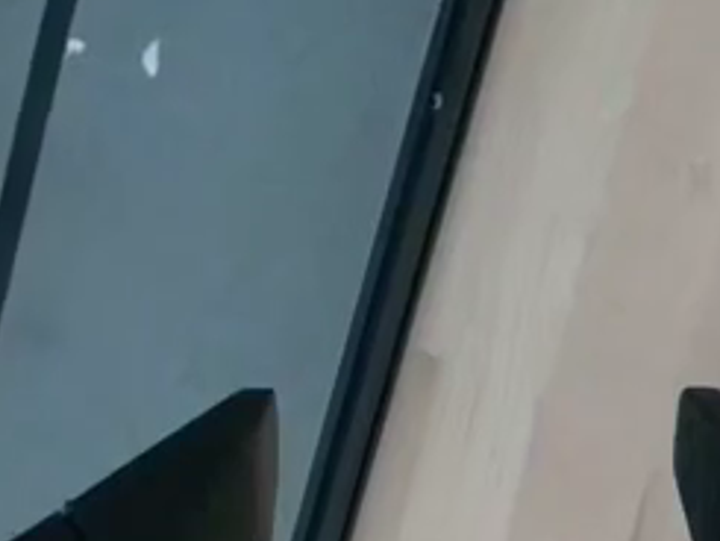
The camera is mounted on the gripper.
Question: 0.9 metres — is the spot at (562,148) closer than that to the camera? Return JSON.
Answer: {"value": true}

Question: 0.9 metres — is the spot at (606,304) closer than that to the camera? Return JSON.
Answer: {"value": true}

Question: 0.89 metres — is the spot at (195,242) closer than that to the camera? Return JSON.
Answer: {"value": false}

